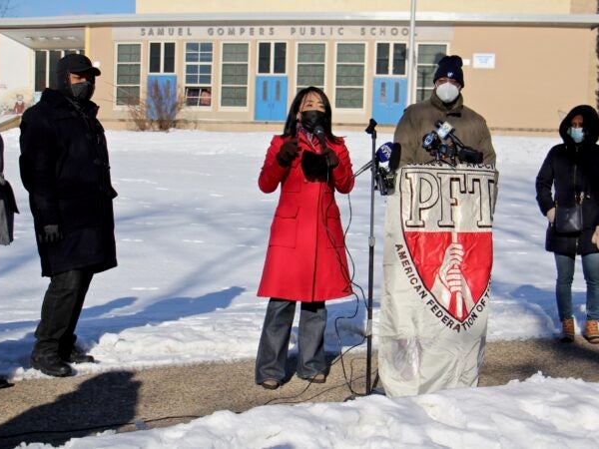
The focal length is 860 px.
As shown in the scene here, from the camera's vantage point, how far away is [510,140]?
28.7 meters

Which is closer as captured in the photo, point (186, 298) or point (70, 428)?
point (70, 428)

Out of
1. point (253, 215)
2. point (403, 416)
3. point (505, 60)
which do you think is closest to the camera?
point (403, 416)

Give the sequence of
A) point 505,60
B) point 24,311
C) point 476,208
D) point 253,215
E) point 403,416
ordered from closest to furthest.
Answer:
point 403,416 < point 476,208 < point 24,311 < point 253,215 < point 505,60

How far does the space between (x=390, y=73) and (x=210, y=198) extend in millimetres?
17060

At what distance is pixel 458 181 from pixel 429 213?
278mm

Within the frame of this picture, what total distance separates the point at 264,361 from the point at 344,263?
868mm

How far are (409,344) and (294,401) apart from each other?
86 cm

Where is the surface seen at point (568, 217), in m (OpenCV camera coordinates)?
(2.31, -0.06, 7.37)

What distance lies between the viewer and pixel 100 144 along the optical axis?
19.8ft

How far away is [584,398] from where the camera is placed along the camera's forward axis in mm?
4532

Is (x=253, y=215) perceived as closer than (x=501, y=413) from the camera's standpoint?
No

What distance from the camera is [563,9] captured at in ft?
111

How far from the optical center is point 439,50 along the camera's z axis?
32.6 metres

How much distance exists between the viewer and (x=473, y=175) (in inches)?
204

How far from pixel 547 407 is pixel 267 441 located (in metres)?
1.51

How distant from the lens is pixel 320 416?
4.03 meters

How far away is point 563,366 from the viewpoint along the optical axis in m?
6.54

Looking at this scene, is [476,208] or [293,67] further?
[293,67]

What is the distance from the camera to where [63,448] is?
361cm

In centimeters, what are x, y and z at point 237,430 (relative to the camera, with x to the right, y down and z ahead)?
(-28, 91, 381)

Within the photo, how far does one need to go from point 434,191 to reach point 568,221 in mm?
2736

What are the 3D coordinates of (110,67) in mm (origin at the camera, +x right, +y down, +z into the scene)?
(-7734, -6429, 35375)
